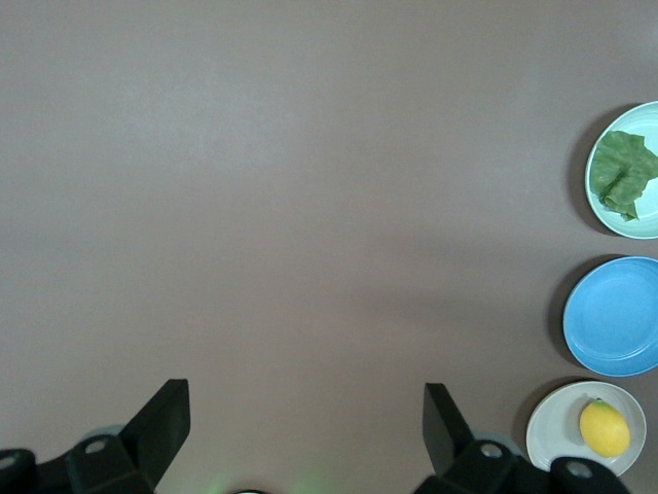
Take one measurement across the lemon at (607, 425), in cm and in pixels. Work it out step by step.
Real size ≈ 7.2 cm
Edge pixels: (588, 445), (620, 413)
Apparent size = √((620 - 588)² + (445 - 413)²) = 45 px
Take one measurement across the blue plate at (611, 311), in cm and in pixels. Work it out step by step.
Real size ≈ 19.2 cm
Edge pixels: (610, 260), (610, 376)
Apparent size = 376 - 260 = 116 px
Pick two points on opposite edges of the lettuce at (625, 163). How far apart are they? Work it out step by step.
Real size ≈ 10.8 cm
Edge pixels: (605, 205), (639, 136)
Apparent size = √((639 - 605)² + (205 - 136)²) = 77 px
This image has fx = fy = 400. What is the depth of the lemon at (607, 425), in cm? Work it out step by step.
Distance = focal length × real size / apparent size = 400 × 7.2 / 45 = 64.0 cm
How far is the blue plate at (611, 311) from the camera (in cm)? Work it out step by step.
Distance = focal length × real size / apparent size = 400 × 19.2 / 116 = 66.2 cm
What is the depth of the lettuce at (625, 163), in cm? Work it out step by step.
Distance = focal length × real size / apparent size = 400 × 10.8 / 77 = 56.1 cm
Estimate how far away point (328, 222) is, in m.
0.613
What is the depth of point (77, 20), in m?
0.557
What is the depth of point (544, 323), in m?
0.644
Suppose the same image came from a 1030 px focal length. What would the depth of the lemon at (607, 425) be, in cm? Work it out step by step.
Distance = focal length × real size / apparent size = 1030 × 7.2 / 45 = 164.8 cm
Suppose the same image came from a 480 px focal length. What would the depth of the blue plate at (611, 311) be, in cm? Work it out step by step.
Distance = focal length × real size / apparent size = 480 × 19.2 / 116 = 79.4 cm
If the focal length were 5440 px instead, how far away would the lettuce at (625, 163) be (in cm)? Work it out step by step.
Distance = focal length × real size / apparent size = 5440 × 10.8 / 77 = 763.0 cm
